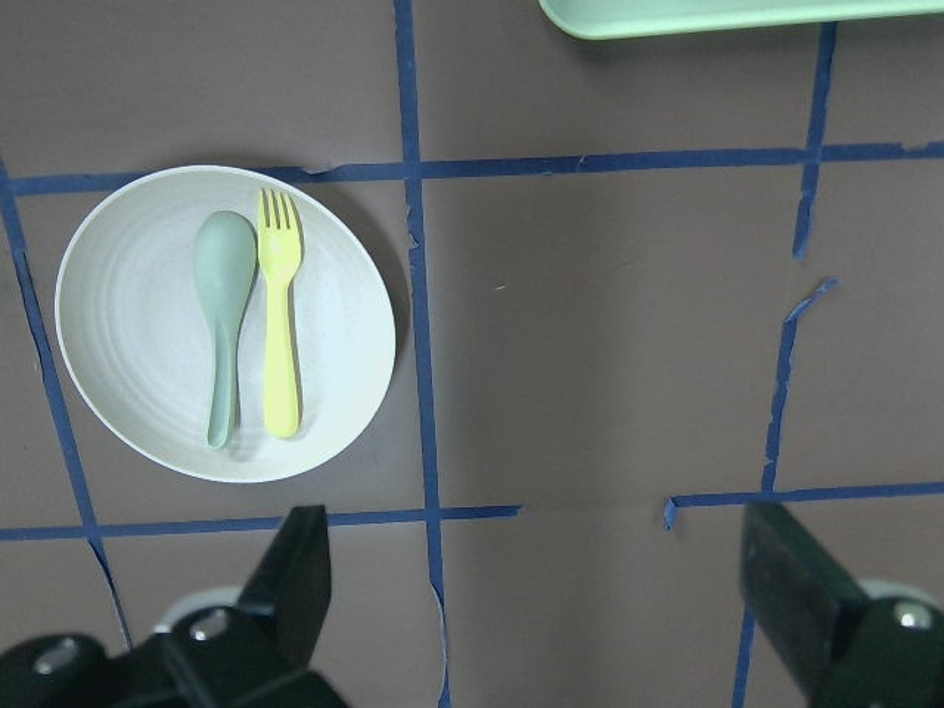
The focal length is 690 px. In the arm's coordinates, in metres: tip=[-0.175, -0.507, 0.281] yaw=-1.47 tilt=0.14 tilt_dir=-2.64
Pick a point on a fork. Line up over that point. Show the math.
Fork: pixel (280, 235)
Where the gripper would land: (487, 264)
Gap right in the image ≈ -0.120 m
Gap up in the image ≈ 0.023 m
Image right, in the arm's axes = (cos(yaw), sin(yaw)) = (cos(-1.47), sin(-1.47)) = (0.101, -0.995)
Image up, in the arm's axes = (-sin(yaw), cos(yaw)) = (0.995, 0.101)
Move = gap right × image right + gap up × image up = -0.120 × (0.101, -0.995) + 0.023 × (0.995, 0.101) = (0.011, 0.122) m
Target = tip + move = (-0.175, -0.507) + (0.011, 0.122) = (-0.164, -0.385) m
Distance to move = √(0.011² + 0.122²) = 0.122 m
Lined up before moving (within 0.02 m)? 0.122 ≥ 0.02, so no
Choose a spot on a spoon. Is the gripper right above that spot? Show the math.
Spoon: pixel (224, 261)
Where the gripper would land: (487, 264)
Gap right in the image ≈ -0.156 m
Gap up in the image ≈ 0.007 m
Image right, in the arm's axes = (cos(yaw), sin(yaw)) = (cos(-1.47), sin(-1.47)) = (0.101, -0.995)
Image up, in the arm's axes = (-sin(yaw), cos(yaw)) = (0.995, 0.101)
Move = gap right × image right + gap up × image up = -0.156 × (0.101, -0.995) + 0.007 × (0.995, 0.101) = (-0.009, 0.156) m
Target = tip + move = (-0.175, -0.507) + (-0.009, 0.156) = (-0.184, -0.351) m
Distance to move = √((-0.009)² + 0.156²) = 0.156 m
Lined up (within 0.02 m)? 0.156 ≥ 0.02, so no
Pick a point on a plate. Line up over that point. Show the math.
Plate: pixel (133, 332)
Where the gripper would land: (487, 264)
Gap right in the image ≈ -0.223 m
Gap up in the image ≈ -0.039 m
Image right, in the arm's axes = (cos(yaw), sin(yaw)) = (cos(-1.47), sin(-1.47)) = (0.101, -0.995)
Image up, in the arm's axes = (-sin(yaw), cos(yaw)) = (0.995, 0.101)
Move = gap right × image right + gap up × image up = -0.223 × (0.101, -0.995) + (-0.039) × (0.995, 0.101) = (-0.061, 0.218) m
Target = tip + move = (-0.175, -0.507) + (-0.061, 0.218) = (-0.236, -0.289) m
Distance to move = √((-0.061)² + 0.218²) = 0.226 m
Lined up before moving (within 0.02 m)? 0.226 ≥ 0.02, so no
